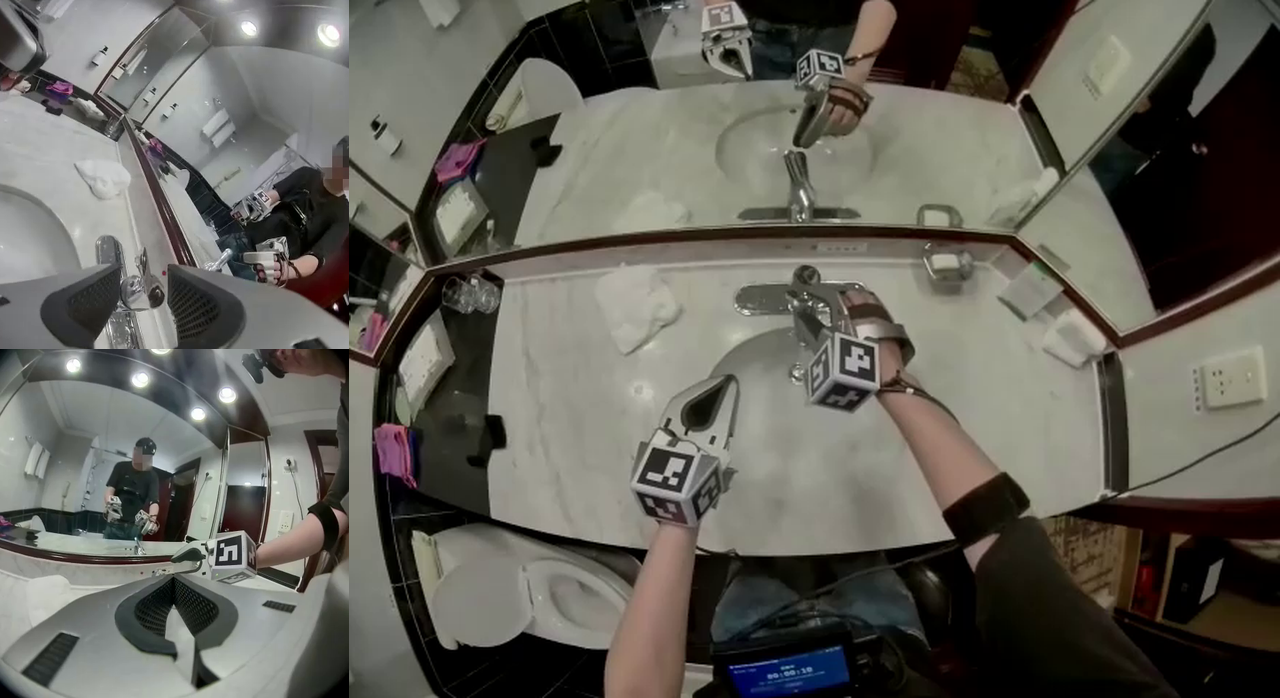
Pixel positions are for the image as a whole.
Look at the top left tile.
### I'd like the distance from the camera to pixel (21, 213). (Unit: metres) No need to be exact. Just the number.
0.14

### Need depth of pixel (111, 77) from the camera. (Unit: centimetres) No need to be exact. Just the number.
95

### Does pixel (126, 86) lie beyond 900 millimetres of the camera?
yes

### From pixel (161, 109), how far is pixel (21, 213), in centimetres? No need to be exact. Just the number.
134

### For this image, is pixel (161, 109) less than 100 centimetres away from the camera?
no

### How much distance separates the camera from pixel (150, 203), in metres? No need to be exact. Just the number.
0.35

